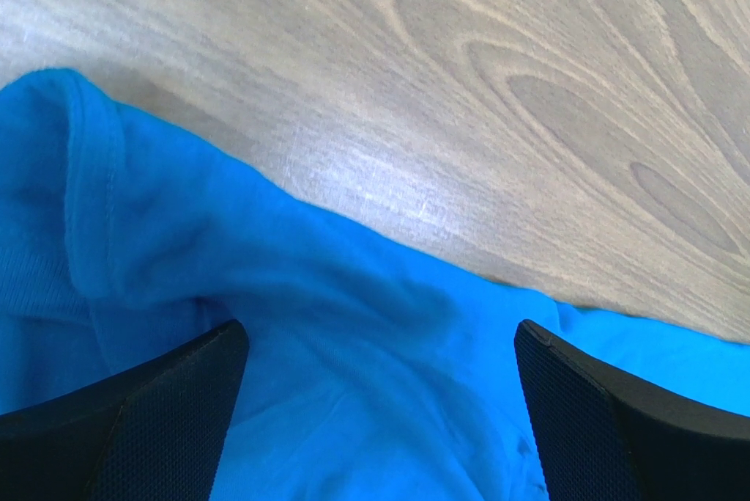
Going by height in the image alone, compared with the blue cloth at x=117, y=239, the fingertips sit lower.
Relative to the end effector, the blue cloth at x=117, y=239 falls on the left.
